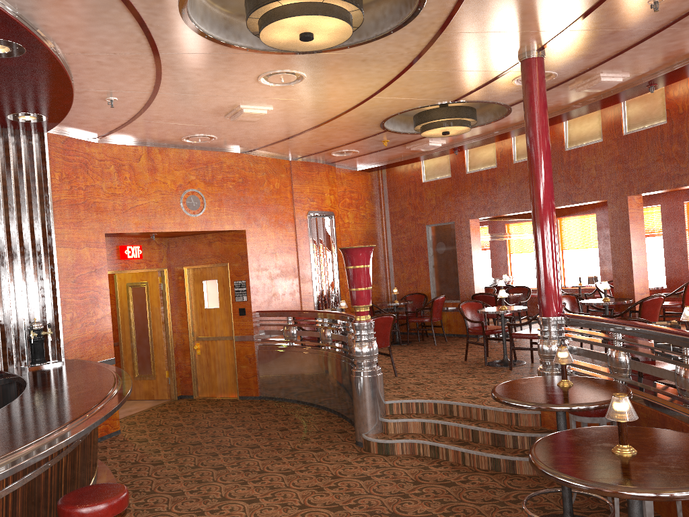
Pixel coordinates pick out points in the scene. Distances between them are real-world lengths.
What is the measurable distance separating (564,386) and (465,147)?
6.28m

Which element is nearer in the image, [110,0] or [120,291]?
[110,0]

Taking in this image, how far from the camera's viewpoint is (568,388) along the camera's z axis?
3792 millimetres

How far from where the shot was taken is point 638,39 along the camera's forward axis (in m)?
5.18

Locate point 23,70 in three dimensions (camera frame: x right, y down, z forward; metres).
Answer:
(-2.48, -1.52, 4.62)

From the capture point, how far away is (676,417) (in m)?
3.79

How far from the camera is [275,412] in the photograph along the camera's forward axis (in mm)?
7722

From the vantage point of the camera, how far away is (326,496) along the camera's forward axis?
15.8ft

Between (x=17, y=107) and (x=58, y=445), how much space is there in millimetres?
3722

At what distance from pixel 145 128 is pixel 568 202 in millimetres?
5857

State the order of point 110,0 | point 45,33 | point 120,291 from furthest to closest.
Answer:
point 120,291 → point 45,33 → point 110,0

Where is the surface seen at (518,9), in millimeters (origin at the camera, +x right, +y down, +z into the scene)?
(1261, -1868, 4327)

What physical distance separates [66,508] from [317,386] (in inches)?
194

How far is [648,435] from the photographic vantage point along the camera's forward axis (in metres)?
2.77

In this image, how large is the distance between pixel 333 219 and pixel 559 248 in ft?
16.1

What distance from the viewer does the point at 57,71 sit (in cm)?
470

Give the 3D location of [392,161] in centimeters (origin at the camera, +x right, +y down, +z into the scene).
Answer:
(85, -185, 1048)

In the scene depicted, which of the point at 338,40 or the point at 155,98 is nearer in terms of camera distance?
the point at 338,40

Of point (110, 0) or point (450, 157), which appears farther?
point (450, 157)

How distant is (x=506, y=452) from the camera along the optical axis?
5.13m

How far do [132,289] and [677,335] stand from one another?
762 centimetres

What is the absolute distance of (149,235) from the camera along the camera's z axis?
819 cm

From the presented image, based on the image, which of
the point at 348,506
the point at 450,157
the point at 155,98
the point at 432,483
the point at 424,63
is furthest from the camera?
the point at 450,157
